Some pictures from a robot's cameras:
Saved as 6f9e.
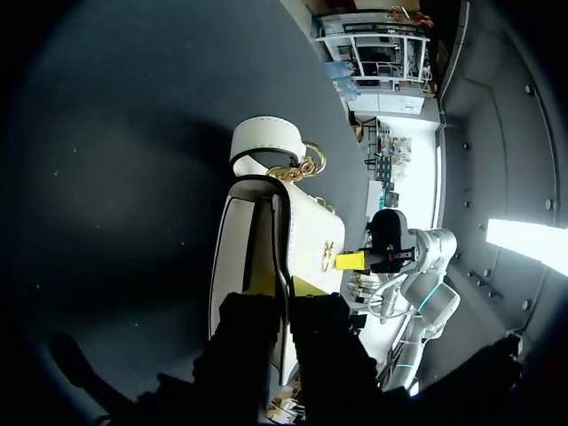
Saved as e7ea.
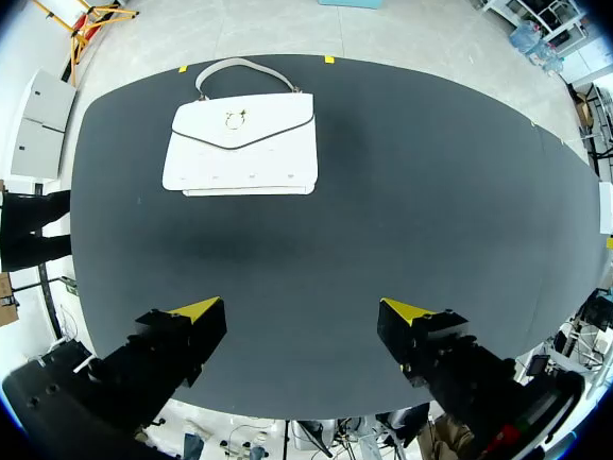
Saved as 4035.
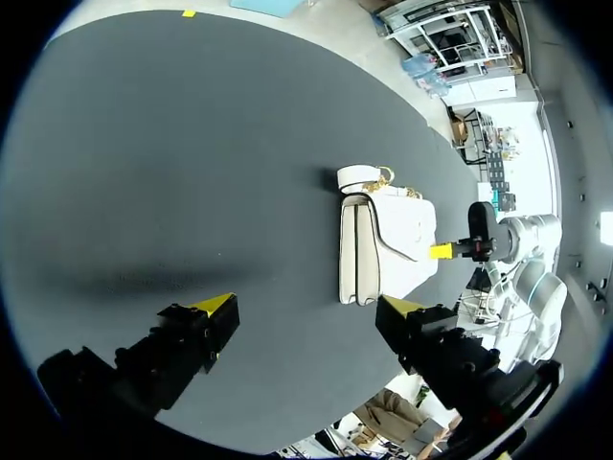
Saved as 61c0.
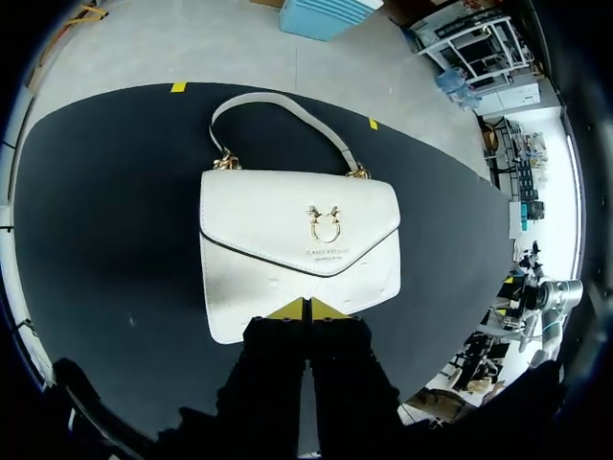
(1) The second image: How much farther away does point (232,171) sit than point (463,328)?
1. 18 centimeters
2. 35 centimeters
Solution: 1
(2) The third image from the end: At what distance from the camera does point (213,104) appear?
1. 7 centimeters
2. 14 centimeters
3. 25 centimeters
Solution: 3
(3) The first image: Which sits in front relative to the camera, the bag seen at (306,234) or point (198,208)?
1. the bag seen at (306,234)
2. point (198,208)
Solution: 2
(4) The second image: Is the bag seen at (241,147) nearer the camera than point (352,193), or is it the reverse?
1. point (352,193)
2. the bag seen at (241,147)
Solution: 2
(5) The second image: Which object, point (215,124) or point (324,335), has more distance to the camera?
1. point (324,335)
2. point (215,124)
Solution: 1
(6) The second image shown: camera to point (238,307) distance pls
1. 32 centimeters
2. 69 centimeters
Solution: 1
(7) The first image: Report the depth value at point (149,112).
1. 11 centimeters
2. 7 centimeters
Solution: 2
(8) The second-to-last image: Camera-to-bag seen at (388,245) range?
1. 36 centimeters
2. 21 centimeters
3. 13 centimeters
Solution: 2
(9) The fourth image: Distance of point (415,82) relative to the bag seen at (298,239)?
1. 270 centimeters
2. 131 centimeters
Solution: 1
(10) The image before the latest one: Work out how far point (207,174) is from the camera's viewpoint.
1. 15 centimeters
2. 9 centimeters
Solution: 1
